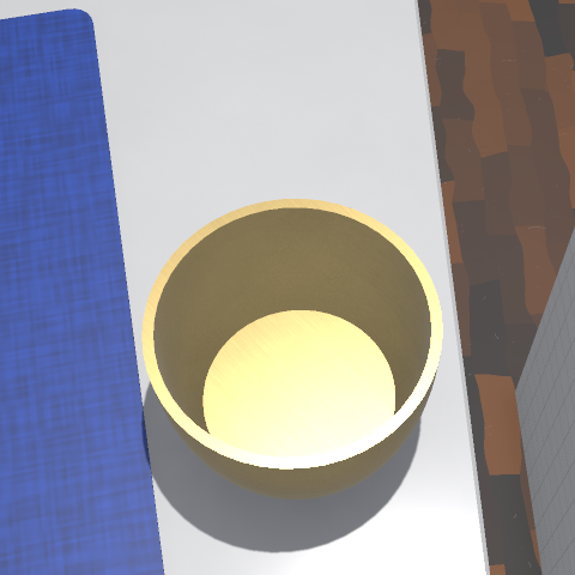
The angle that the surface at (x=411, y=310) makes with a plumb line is 5 degrees.
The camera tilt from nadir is 28 degrees.
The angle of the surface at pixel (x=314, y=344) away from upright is 90 degrees.
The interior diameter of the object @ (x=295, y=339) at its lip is 10.2 cm.
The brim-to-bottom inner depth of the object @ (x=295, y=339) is 6.7 cm.
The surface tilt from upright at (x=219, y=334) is 19 degrees.
